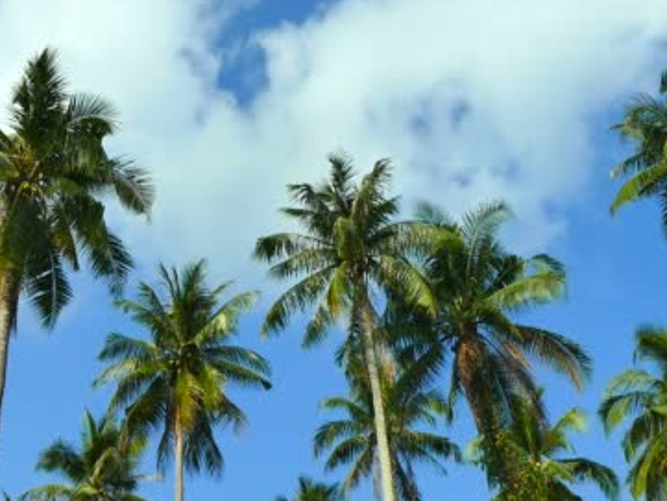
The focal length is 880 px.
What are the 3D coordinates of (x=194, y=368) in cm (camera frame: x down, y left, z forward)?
(431, 505, 3174)

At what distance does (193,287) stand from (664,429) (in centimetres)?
1756

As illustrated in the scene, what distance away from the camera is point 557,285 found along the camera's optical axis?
25.6 metres

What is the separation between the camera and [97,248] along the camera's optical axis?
20993 millimetres

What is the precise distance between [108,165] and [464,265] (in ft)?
38.5

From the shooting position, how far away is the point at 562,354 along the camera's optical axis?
27.2 meters

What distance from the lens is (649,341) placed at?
32.8 m

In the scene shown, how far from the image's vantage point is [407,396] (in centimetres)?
2738

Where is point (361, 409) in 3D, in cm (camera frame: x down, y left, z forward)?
(668, -115, 3703)

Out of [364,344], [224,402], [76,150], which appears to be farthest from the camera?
[224,402]

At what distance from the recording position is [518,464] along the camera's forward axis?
23.2 metres

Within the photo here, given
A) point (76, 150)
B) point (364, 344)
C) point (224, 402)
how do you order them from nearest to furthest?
point (76, 150) → point (364, 344) → point (224, 402)

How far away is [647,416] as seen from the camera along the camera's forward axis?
1271 inches

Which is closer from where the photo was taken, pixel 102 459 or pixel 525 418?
pixel 525 418

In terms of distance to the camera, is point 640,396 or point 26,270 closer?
point 26,270

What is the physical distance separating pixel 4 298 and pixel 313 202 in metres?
11.5

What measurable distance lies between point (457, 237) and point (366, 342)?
167 inches

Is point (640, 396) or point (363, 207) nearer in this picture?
point (363, 207)

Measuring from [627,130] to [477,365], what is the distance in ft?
33.7

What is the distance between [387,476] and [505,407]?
16.2 ft

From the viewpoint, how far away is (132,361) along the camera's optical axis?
3146 cm

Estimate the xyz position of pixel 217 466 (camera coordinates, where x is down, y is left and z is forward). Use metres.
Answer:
(8.15, 4.39, 32.91)

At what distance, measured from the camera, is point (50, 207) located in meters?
20.6
